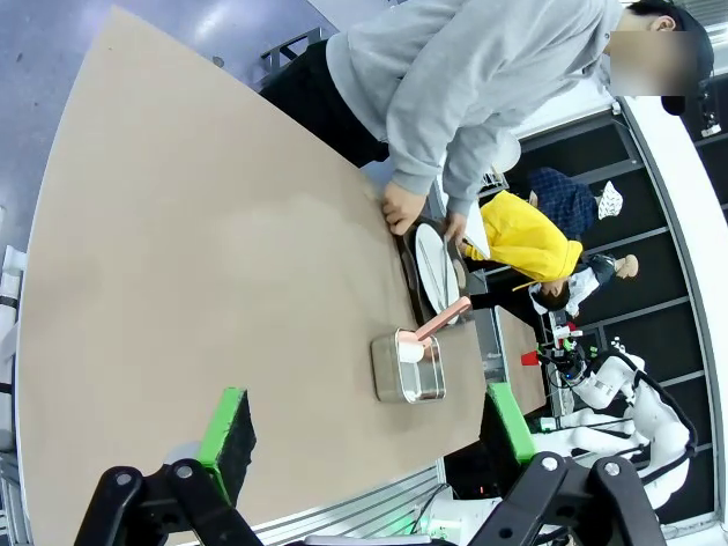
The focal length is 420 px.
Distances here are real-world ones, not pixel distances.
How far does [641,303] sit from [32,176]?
4949 millimetres

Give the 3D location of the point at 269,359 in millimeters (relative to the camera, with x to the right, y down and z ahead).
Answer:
(-111, 101, 480)

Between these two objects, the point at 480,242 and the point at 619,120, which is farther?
the point at 619,120

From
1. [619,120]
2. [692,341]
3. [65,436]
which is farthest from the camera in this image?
[619,120]

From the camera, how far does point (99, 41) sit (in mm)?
358

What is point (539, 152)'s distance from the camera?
188.30 inches

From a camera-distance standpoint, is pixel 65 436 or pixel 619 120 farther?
pixel 619 120

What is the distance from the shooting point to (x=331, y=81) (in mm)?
805

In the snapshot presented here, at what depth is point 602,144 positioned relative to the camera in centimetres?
432.0

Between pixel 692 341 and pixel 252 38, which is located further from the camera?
pixel 692 341

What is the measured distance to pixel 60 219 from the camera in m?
0.30

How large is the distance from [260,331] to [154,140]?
0.827 feet

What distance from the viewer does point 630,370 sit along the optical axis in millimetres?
1077

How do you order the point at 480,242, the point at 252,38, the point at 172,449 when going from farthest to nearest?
the point at 252,38 → the point at 480,242 → the point at 172,449

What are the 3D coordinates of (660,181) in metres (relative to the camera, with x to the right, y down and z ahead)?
(3.210, -1.007, 3.681)

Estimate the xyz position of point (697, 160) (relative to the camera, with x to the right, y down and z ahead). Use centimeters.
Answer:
(360.9, -123.6, 340.4)

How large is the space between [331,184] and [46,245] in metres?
0.51

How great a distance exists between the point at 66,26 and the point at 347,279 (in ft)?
4.70

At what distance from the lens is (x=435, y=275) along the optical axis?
1008 millimetres

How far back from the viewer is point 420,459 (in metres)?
0.72

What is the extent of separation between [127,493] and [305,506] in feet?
1.41

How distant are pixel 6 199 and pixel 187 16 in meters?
1.30

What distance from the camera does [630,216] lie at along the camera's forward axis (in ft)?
13.31
